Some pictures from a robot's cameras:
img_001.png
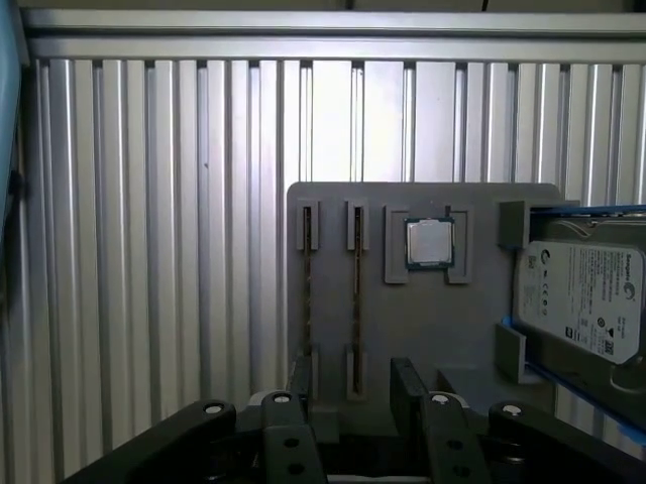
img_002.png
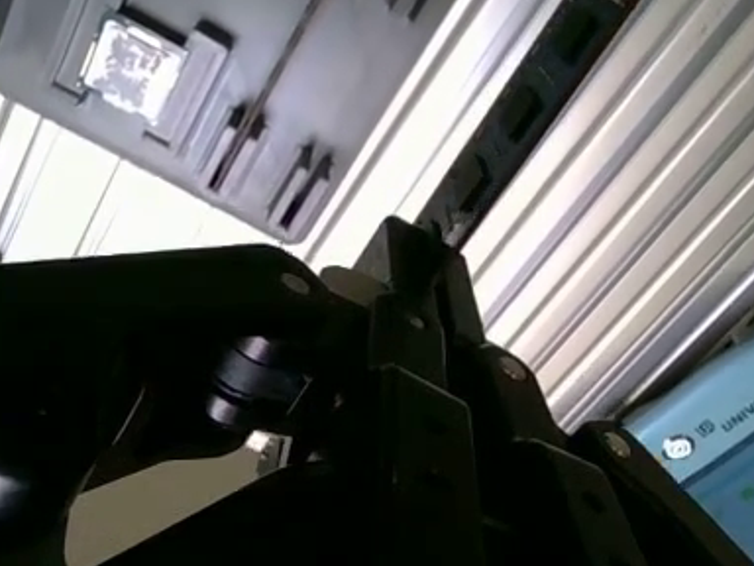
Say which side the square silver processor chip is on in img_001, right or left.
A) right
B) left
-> A
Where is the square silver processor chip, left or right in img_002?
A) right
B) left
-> B
